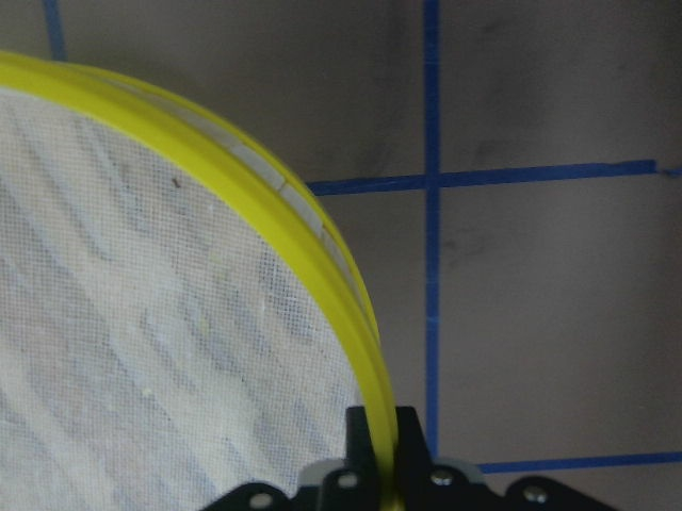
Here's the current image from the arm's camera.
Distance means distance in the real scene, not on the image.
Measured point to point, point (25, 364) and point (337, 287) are 4.9 inches apart.
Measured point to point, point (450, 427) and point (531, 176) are 8.0 inches apart.
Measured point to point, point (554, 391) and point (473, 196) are 6.6 inches apart.
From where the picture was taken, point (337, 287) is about 4.3 inches away.
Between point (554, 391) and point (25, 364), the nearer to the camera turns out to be point (25, 364).
